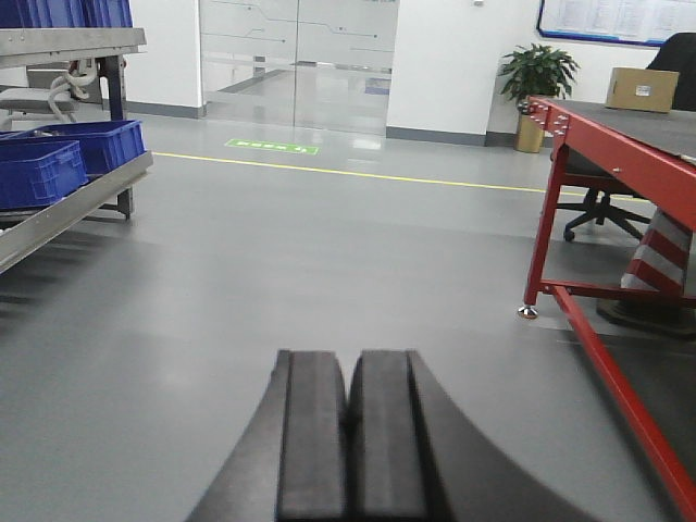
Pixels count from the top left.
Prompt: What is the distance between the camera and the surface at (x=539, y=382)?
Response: It's about 67.8 in away.

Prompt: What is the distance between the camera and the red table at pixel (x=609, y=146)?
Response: It's about 62.0 in away.

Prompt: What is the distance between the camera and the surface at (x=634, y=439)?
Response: It's about 59.1 in away.

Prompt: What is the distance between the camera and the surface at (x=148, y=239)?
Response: It's about 100.0 in away.

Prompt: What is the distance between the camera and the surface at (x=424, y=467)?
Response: It's about 3.2 in away.

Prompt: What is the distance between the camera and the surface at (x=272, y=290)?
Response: It's about 85.0 in away.

